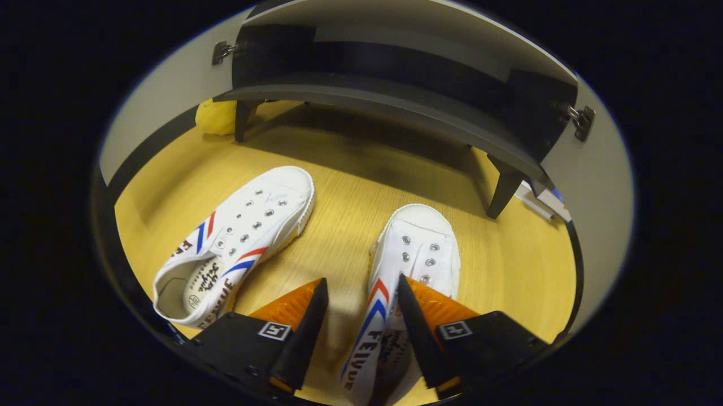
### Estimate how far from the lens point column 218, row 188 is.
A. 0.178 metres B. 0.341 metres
A

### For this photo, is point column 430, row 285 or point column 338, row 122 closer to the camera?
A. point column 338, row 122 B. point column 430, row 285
B

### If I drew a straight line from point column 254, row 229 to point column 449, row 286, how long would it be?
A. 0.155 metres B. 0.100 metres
A

